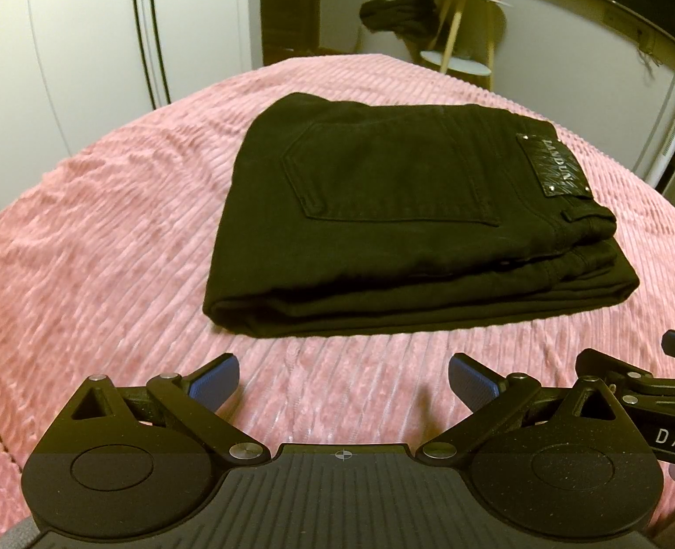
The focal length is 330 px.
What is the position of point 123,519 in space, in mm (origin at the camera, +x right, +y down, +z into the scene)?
(-37, 41, 35)

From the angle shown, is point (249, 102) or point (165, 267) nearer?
point (165, 267)

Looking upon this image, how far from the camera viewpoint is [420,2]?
4.238 feet

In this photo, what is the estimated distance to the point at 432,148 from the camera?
246 millimetres

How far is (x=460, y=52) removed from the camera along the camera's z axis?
1444 millimetres

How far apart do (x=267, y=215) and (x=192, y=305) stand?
0.261 ft

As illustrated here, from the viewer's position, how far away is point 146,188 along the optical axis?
0.284m

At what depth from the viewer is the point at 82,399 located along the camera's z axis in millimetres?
68

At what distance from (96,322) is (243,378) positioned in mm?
127

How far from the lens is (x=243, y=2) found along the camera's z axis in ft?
3.157

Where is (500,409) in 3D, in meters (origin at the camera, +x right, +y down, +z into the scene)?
(0.043, 0.035, 0.074)

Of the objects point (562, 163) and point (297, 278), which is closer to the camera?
point (297, 278)

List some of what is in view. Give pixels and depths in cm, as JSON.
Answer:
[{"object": "pink ribbed bedspread", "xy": [101, 250], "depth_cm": 23.2}]

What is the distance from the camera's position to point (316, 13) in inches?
77.07

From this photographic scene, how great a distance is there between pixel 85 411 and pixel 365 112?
1.021 feet

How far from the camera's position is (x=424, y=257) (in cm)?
18.0

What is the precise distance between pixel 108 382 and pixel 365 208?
0.178 metres

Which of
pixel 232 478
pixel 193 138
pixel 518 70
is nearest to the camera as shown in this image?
pixel 232 478
